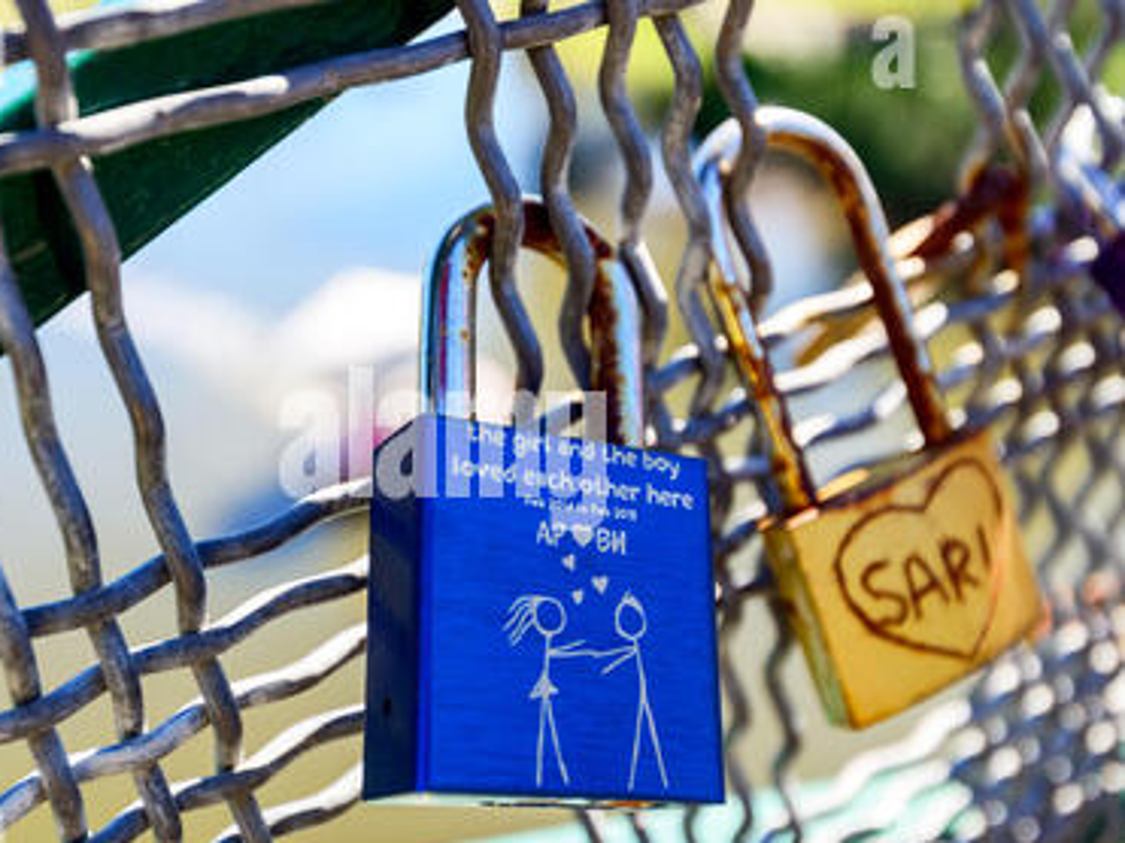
Compute the depth of the padlock shackle @ 871,268 in camera coordinates.
A: 514 millimeters B: 283 millimeters C: 155 millimeters
B
Compute the depth of the brass padlock @ 889,523 in camera coordinates.
A: 501 millimeters B: 270 millimeters C: 146 millimeters D: 928 millimeters
B
Compute the depth of the blue padlock @ 535,586 in camera coordinates.
A: 226 millimeters B: 139 millimeters
A
how long the brass padlock @ 889,523 is?
A: 110 millimeters B: 162 millimeters C: 51 millimeters D: 75 millimeters
D
Set the gripper width for the padlock shackle @ 871,268: how wide is it?
A: 45 millimeters B: 6 millimeters C: 23 millimeters D: 12 millimeters
C
Would you mind estimating how wide the blue padlock @ 535,586 is?
A: 35 millimeters B: 50 millimeters
A
What's the span of the blue padlock @ 535,586 along its longest direction?
A: 41 millimeters B: 62 millimeters
B
How long is the padlock shackle @ 871,268?
A: 50 millimeters B: 16 millimeters C: 28 millimeters
A
